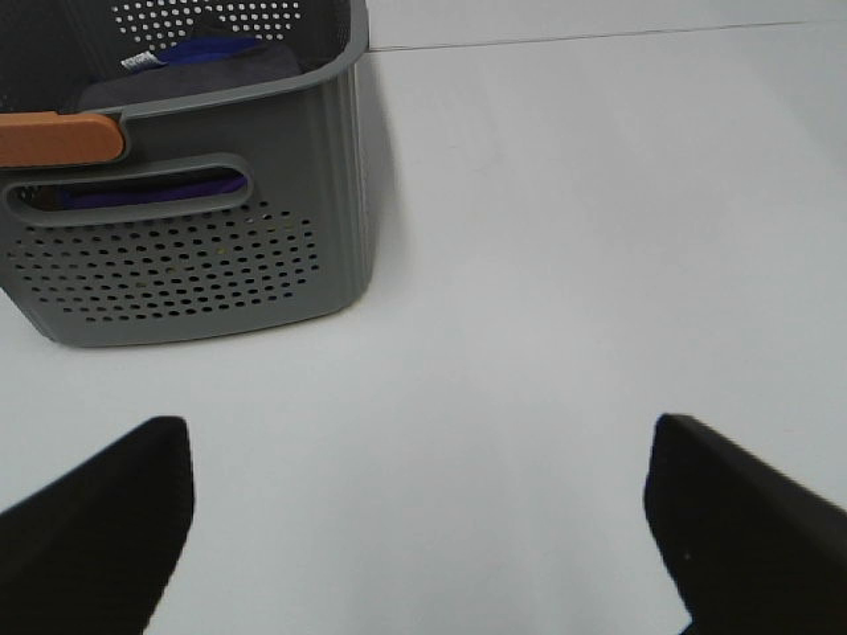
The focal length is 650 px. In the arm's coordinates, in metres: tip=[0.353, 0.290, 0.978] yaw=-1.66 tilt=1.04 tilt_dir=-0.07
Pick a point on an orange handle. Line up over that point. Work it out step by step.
Orange handle: pixel (60, 136)
Going straight down, the gripper lands: below the picture
Error right in the picture: about -0.155 m
Error up in the picture: about 0.178 m
Picture right, in the arm's axes = (cos(yaw), sin(yaw)) = (cos(-1.66), sin(-1.66)) = (-0.089, -0.996)
Picture up, in the arm's axes = (-sin(yaw), cos(yaw)) = (0.996, -0.089)
Move = error right * picture right + error up * picture up = -0.155 * (-0.089, -0.996) + 0.178 * (0.996, -0.089) = (0.191, 0.139) m
New position = tip + move = (0.353, 0.290) + (0.191, 0.139) = (0.544, 0.429) m
Distance to move = sqrt(0.191^2 + 0.139^2) = 0.236 m
Already lined up (within 0.02 m)? 0.236 >= 0.02, so no
